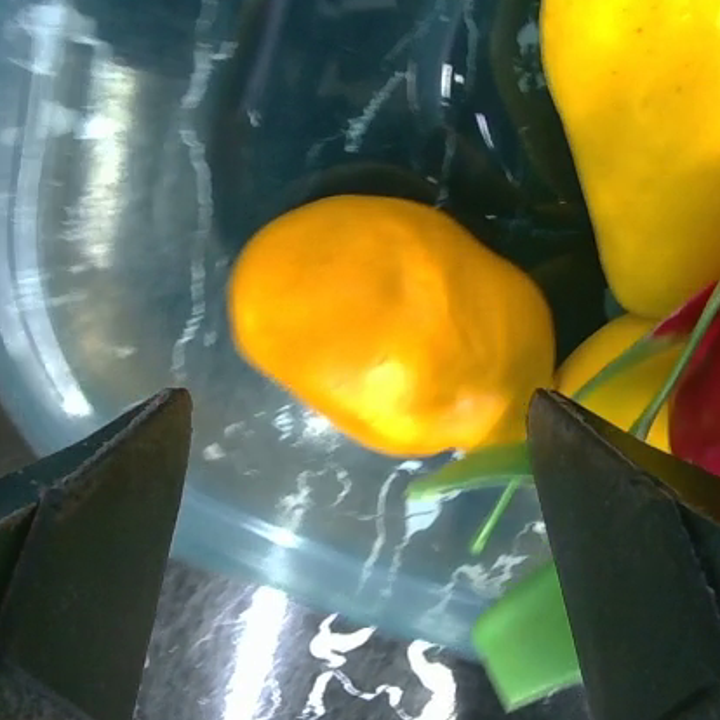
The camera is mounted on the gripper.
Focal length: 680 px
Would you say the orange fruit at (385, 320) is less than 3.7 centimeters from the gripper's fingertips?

yes

